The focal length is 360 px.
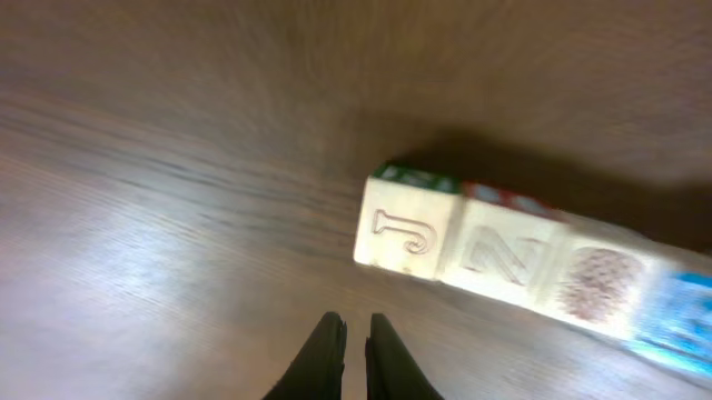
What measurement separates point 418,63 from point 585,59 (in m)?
0.057

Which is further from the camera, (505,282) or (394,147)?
(394,147)

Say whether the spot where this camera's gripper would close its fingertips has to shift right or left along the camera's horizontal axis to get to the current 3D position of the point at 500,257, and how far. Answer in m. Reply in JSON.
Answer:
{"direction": "right", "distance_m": 0.048}

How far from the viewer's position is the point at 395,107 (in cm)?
14.2

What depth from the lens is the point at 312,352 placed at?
7.0 cm

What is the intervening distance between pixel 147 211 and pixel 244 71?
0.285ft

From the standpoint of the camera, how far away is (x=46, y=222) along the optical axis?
0.195 metres

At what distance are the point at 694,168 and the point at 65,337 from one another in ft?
1.047

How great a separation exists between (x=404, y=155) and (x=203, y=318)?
134mm

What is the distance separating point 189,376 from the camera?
200mm

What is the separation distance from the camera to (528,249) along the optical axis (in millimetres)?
114

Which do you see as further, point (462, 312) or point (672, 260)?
point (462, 312)

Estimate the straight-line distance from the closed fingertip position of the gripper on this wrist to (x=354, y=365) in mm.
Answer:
93

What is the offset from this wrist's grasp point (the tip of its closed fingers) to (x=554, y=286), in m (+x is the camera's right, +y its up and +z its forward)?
(0.065, 0.007, 0.021)

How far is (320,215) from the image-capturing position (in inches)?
6.29

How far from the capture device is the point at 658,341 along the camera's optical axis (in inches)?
4.46

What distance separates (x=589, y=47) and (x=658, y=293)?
0.084m

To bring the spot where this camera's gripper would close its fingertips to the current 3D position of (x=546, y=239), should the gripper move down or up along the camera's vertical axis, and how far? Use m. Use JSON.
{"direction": "up", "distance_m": 0.022}

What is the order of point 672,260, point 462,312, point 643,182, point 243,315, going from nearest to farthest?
1. point 672,260
2. point 643,182
3. point 462,312
4. point 243,315

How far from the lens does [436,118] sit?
140 millimetres

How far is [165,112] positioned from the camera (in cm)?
16.4

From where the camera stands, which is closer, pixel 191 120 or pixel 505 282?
pixel 505 282

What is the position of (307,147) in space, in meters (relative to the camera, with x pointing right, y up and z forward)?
(-0.019, 0.022, 0.153)

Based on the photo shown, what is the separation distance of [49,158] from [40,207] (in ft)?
0.098

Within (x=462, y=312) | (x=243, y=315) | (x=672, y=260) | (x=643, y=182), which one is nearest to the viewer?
(x=672, y=260)

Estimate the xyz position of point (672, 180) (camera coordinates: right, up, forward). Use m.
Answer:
(0.114, 0.007, 0.128)

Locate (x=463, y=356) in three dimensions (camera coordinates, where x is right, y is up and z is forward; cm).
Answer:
(5.0, -7.1, 16.2)
